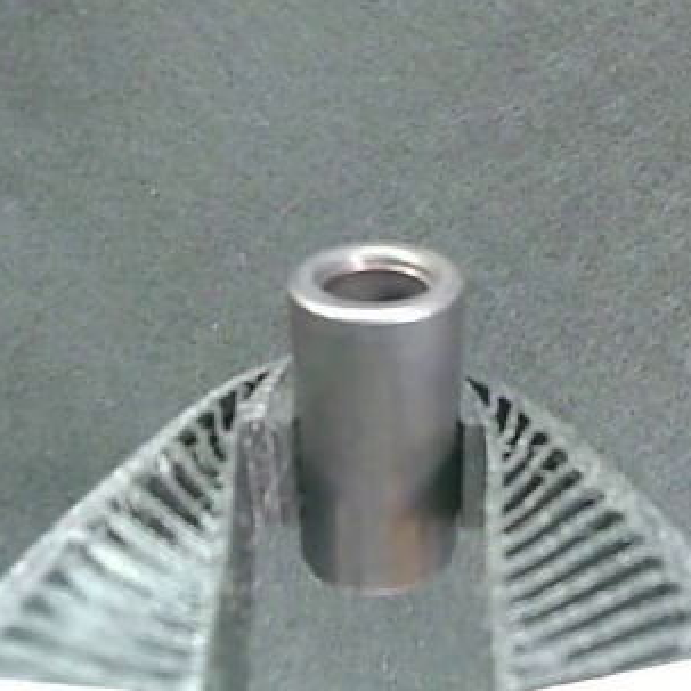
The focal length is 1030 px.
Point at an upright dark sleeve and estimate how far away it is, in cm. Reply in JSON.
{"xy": [375, 443], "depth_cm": 11.7}
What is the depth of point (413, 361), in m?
0.11
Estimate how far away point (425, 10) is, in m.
0.24
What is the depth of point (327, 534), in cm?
12.2
